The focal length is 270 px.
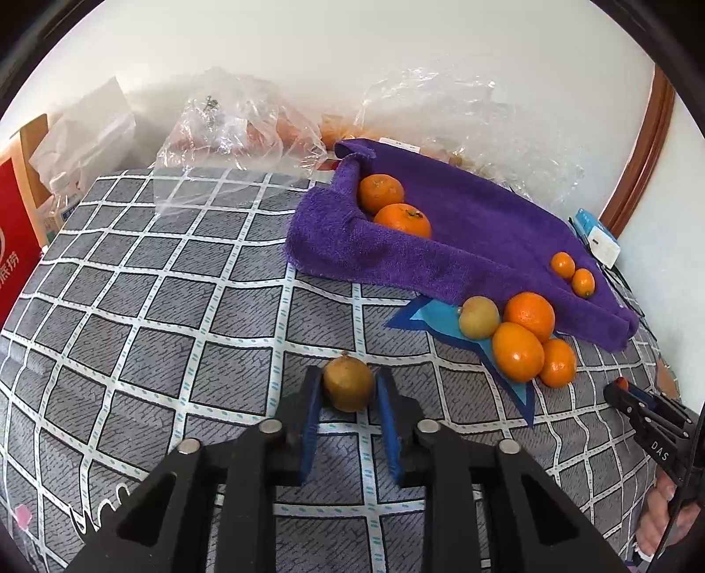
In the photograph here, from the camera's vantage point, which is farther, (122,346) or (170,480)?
(122,346)

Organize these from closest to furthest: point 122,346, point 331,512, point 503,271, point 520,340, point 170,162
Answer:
point 331,512 → point 122,346 → point 520,340 → point 503,271 → point 170,162

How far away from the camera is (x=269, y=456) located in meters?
0.067

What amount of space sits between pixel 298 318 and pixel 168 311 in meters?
0.075

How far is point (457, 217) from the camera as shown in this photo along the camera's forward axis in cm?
25.9

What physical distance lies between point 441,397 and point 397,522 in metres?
0.067

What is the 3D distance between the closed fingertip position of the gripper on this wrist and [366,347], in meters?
0.019

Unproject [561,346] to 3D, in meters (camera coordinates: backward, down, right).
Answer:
(-0.142, 0.028, 0.145)

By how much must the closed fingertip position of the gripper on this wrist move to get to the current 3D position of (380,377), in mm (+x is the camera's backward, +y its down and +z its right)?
(23, -6, 13)

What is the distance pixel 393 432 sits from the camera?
77 mm

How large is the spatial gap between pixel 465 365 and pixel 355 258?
0.091 meters

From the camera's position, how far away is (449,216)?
0.843 ft

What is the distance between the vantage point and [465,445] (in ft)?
0.213

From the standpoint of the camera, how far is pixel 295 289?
148 mm

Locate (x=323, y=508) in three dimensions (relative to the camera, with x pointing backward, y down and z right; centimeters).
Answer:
(-8.5, 8.0, -1.0)

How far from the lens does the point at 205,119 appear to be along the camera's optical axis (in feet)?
0.687

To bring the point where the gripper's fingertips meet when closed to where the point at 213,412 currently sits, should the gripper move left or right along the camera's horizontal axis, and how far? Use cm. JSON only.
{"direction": "left", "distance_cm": 5.8}

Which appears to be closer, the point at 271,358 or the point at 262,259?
the point at 271,358

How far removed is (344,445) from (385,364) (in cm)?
4.8

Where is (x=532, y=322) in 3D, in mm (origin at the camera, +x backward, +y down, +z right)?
(-146, 10, 118)

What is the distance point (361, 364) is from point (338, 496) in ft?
0.188

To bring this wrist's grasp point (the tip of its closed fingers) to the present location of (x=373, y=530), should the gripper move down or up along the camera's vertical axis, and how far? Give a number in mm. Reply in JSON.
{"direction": "down", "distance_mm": 54}

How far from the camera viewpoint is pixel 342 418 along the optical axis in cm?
11.2

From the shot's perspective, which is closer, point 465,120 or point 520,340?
point 520,340

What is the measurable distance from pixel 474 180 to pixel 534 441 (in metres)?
0.303

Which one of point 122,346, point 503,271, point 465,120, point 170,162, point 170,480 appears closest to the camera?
point 170,480

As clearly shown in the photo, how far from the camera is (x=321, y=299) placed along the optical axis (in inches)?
5.98
